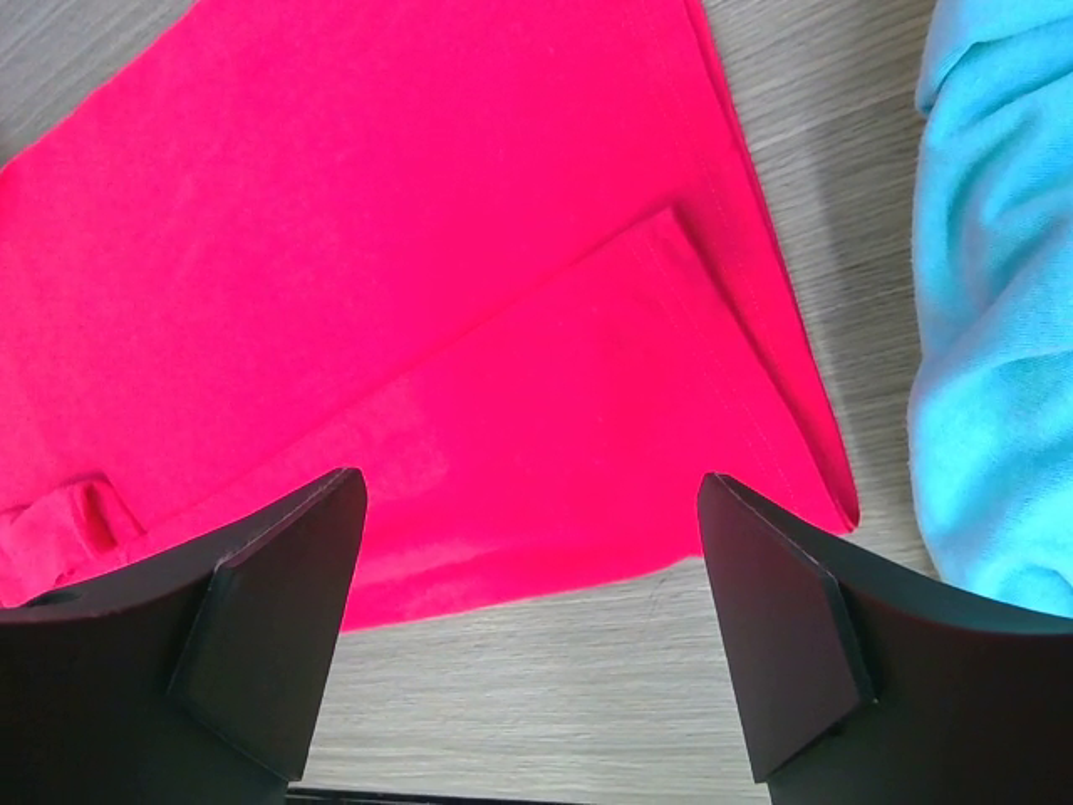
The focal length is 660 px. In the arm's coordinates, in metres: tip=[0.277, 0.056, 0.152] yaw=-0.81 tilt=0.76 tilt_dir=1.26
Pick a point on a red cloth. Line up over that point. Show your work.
Red cloth: at (448, 247)
Where the gripper would land: (669, 379)
Gap right in the image ≈ -0.103 m
Gap up in the image ≈ 0.053 m
Image right, in the arm's axes = (cos(yaw), sin(yaw)) = (cos(-0.81), sin(-0.81)) = (0.689, -0.724)
Image up, in the arm's axes = (-sin(yaw), cos(yaw)) = (0.724, 0.689)
Move = gap right × image right + gap up × image up = -0.103 × (0.689, -0.724) + 0.053 × (0.724, 0.689) = (-0.033, 0.111) m
New position = tip + move = (0.277, 0.056) + (-0.033, 0.111) = (0.244, 0.167) m
Distance to move = √((-0.033)² + 0.111²) = 0.116 m
Lined up before moving (within 0.02 m)? 0.116 ≥ 0.02, so no
